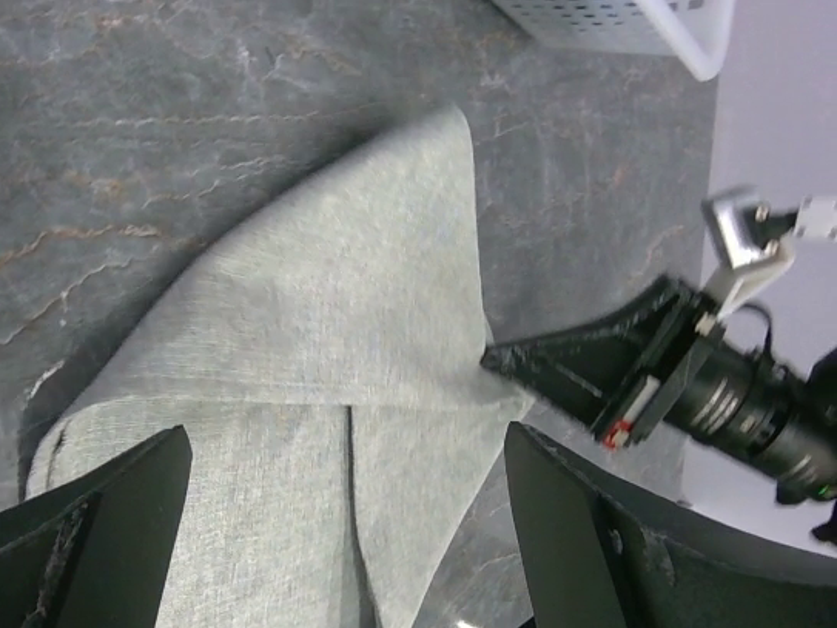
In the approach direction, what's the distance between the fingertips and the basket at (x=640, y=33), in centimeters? The basket at (x=640, y=33): 25.2 cm.
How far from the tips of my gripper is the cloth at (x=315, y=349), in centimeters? 13.7 cm, roughly.
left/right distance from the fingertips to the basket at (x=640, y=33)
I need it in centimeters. Should be 15.3 cm right.
